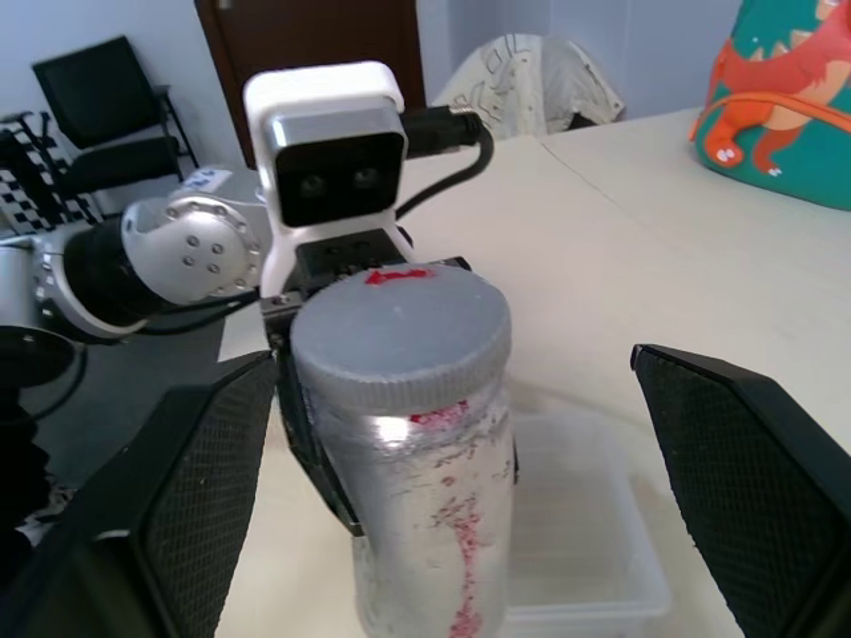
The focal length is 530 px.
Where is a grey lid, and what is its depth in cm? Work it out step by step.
Pixel: (386, 344)
Edges: (291, 339), (509, 339)
Apparent size = 509 - 291 = 218 px
True size ~ 4.7 cm
Distance = focal length * true size / apparent size = 530 * 4.7 / 218 = 11.4 cm
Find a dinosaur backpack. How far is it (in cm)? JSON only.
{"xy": [773, 129], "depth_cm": 50.7}
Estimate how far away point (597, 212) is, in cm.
53.1
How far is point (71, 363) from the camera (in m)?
0.29
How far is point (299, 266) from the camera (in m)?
0.19
